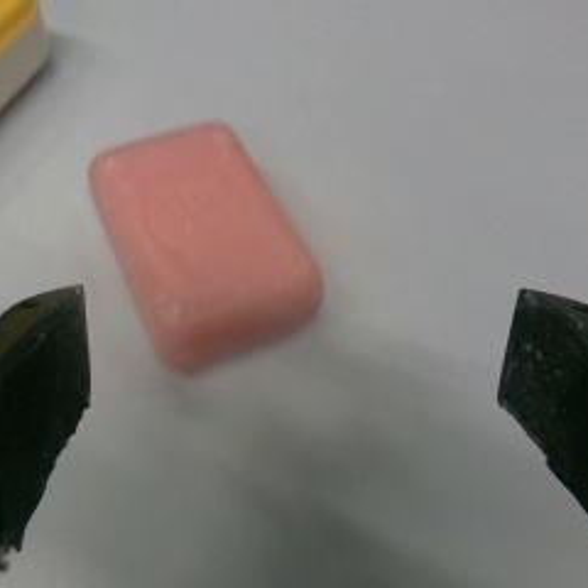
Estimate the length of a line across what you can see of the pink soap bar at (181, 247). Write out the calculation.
Real size: about 5.0 cm
Opposite edges: (125, 271), (280, 208)
Apparent size = sqrt((280 - 125)^2 + (271 - 208)^2) = 167 px
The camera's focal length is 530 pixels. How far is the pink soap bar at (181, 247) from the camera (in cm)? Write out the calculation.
Depth = focal length * real size / apparent size = 530 * 5.0 / 167 = 15.9 cm
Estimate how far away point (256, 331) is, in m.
0.152
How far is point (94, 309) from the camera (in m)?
0.178
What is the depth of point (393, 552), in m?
0.142
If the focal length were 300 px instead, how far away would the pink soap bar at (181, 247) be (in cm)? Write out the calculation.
Depth = focal length * real size / apparent size = 300 * 5.0 / 167 = 9.0 cm
